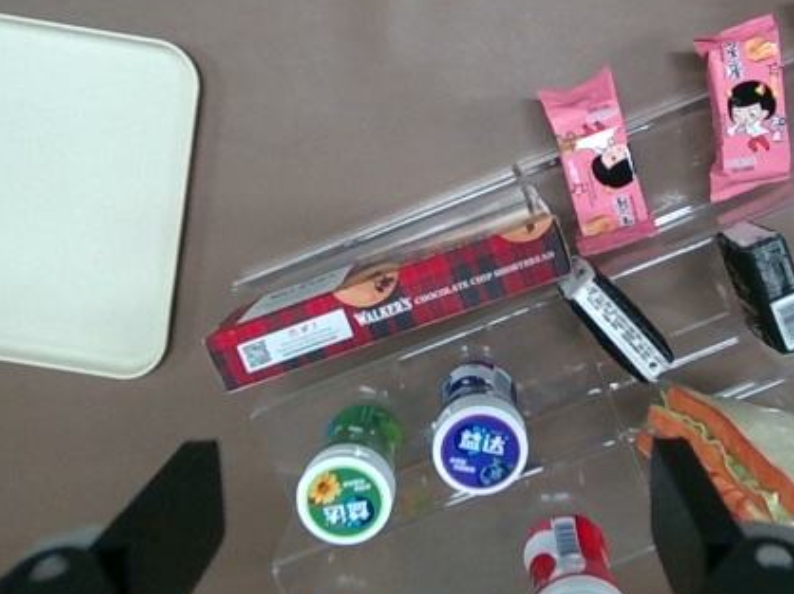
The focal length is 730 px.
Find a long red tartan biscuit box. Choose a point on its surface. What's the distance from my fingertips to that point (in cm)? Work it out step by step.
Where the fingertips would meet: pixel (443, 446), depth ≈ 15.5 cm
Long red tartan biscuit box: pixel (384, 304), depth ≈ 46.5 cm
Ahead = object depth − fingertip depth = 46.5 − 15.5 = 31.0 cm
Right of the fingertips ≈ -5.6 cm
Down from the fingertips ≈ 1.6 cm
Distance = √(ahead² + right² + down²) = √(31.0² + (-5.6)² + 1.6²) = 31.5 cm
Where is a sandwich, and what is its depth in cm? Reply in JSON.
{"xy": [781, 456], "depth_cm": 36.3}
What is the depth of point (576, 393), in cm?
57.6
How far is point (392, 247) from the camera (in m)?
0.563
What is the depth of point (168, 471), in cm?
12.4
